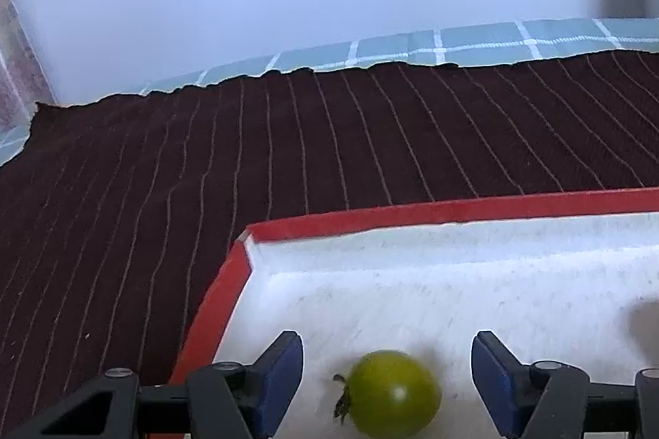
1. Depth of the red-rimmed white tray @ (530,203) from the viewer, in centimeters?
21.7 centimeters
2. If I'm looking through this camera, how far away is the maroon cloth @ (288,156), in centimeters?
34.2 centimeters
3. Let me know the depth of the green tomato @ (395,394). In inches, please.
6.3 inches
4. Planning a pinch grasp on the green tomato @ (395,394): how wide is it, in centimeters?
3.4 centimeters
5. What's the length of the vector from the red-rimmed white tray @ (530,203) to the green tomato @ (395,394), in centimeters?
10.7 centimeters
